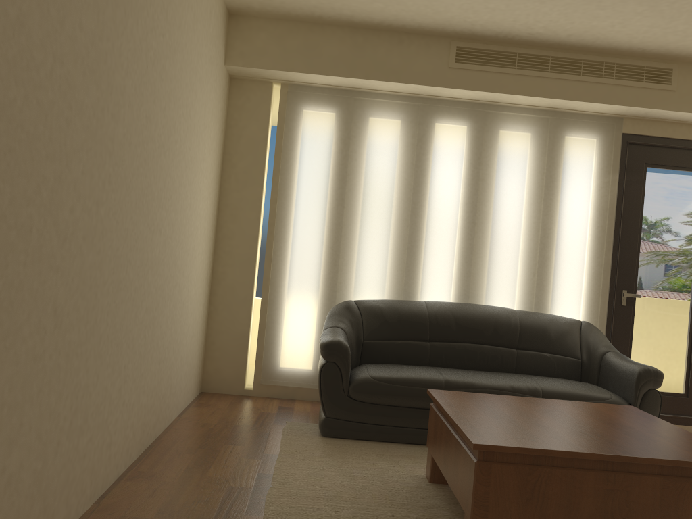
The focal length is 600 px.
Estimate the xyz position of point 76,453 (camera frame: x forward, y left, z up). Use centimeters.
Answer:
(236, 106, -76)

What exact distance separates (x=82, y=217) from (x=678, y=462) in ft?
8.18

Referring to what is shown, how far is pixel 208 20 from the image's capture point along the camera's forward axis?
3967 millimetres

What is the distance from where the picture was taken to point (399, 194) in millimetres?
4972

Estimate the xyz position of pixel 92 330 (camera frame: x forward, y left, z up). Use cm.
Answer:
(242, 102, -29)

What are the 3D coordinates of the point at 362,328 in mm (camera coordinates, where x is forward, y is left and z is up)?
(4558, -126, -527)

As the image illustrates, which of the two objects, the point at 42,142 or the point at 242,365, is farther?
the point at 242,365

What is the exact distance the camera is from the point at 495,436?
249 cm

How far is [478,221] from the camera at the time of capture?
499cm

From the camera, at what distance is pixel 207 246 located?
462 centimetres

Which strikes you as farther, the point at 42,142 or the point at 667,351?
the point at 667,351

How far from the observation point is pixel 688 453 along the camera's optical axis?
8.21 feet

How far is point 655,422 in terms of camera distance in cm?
304

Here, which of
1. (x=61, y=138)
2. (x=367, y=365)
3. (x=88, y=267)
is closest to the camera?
(x=61, y=138)

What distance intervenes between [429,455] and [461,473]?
2.44 feet

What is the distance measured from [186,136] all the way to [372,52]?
1796 millimetres

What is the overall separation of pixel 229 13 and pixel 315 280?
220cm

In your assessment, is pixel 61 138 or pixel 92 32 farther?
pixel 92 32

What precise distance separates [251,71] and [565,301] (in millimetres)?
3192

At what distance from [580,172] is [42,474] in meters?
4.47

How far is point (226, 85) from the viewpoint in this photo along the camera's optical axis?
479 cm

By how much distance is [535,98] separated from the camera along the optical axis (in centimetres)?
477

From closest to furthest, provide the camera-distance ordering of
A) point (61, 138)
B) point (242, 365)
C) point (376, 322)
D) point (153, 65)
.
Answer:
point (61, 138) < point (153, 65) < point (376, 322) < point (242, 365)
